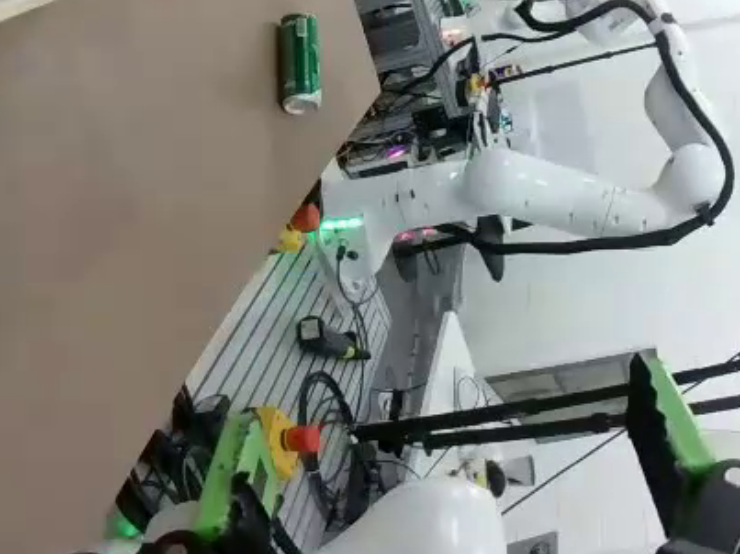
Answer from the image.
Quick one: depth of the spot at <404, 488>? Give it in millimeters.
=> Looks like 528 millimeters.
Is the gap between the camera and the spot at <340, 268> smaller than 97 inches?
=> yep
